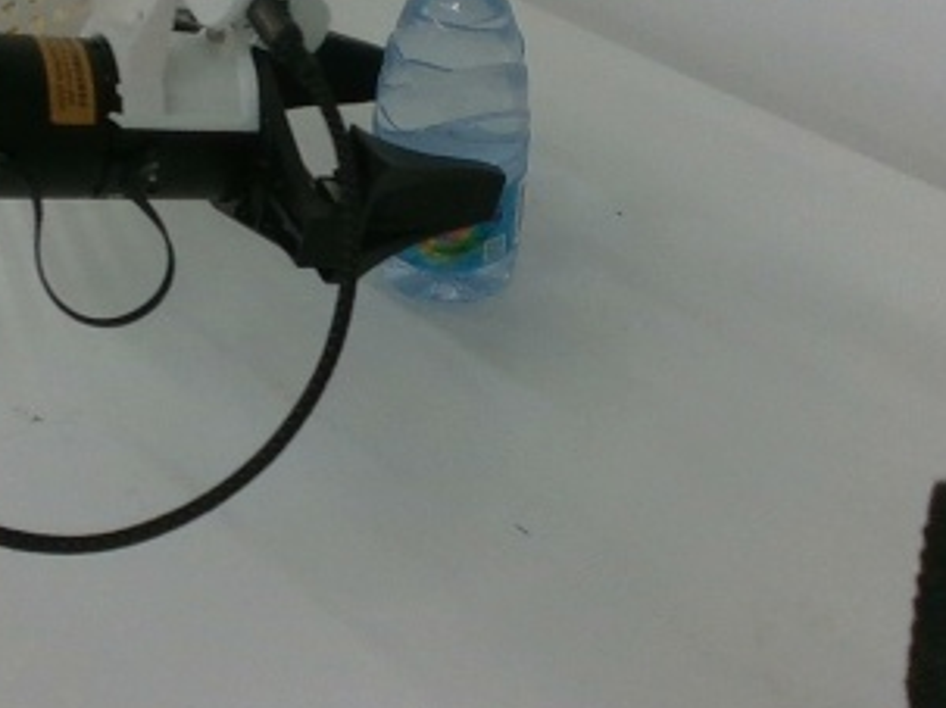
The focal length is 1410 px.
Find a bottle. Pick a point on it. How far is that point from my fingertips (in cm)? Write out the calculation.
Where the fingertips would meet: pixel (418, 651), depth ~ 11.9 cm
Bottle: pixel (454, 73), depth ~ 54.0 cm
Ahead = object depth - fingertip depth = 54.0 - 11.9 = 42.1 cm
Right of the fingertips ~ 4.0 cm
Down from the fingertips ~ -10.8 cm
Straight-line distance = sqrt(ahead**2 + right**2 + down**2) = sqrt(42.1**2 + 4.0**2 + (-10.8)**2) = 43.6 cm
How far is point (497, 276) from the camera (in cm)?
60.0
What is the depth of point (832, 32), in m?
0.742
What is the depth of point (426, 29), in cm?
54.0
